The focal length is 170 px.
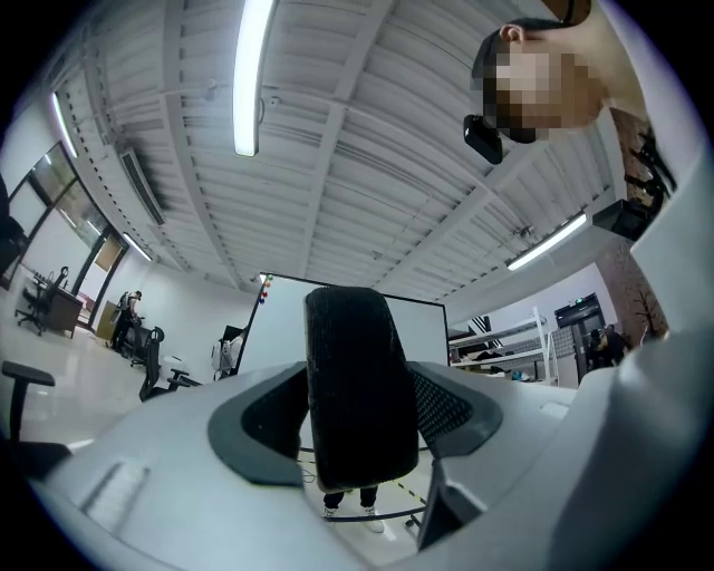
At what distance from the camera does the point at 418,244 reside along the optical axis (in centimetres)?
233.6

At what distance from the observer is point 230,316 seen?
4206mm

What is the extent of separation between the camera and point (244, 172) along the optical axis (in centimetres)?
152.5

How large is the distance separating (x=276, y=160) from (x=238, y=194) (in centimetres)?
83.2

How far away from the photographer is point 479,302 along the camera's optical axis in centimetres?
326.0

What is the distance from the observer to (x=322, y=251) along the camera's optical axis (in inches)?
108.45

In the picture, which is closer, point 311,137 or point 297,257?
point 311,137

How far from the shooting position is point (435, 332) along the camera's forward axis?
1000 millimetres

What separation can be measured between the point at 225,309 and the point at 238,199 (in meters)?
3.79

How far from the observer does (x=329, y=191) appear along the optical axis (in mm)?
1748

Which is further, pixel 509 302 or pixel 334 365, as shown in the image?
pixel 509 302

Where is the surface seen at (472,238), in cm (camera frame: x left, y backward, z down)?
(-161.5, -204.8, -63.4)

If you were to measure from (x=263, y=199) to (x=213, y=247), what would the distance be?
1714mm

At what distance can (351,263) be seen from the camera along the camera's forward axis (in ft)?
9.79

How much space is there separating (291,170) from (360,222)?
1.03 m

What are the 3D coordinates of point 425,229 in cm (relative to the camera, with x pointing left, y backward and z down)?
(-90.4, -207.3, -71.5)

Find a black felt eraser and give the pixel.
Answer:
(350, 390)
